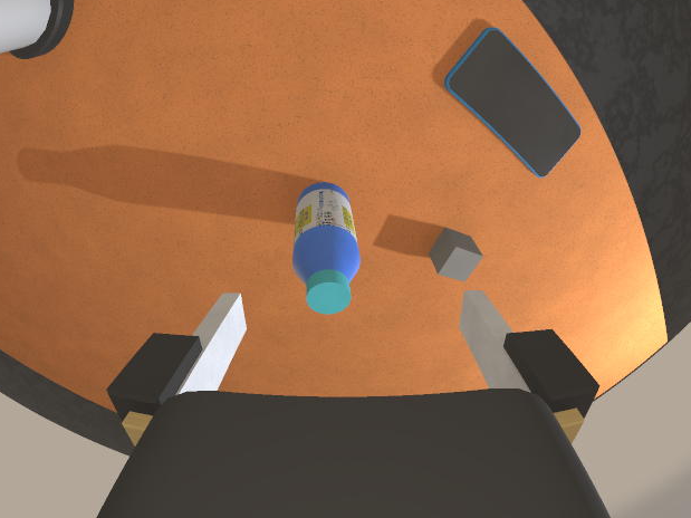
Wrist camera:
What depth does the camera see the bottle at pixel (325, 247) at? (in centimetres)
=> 23.9 cm.
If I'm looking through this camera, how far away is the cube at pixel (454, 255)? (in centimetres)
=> 33.2 cm.
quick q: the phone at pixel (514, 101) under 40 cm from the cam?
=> Yes.
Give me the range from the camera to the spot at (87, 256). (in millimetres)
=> 336 mm.
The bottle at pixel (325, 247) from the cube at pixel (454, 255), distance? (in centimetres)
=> 15.6 cm.
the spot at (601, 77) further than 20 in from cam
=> Yes.
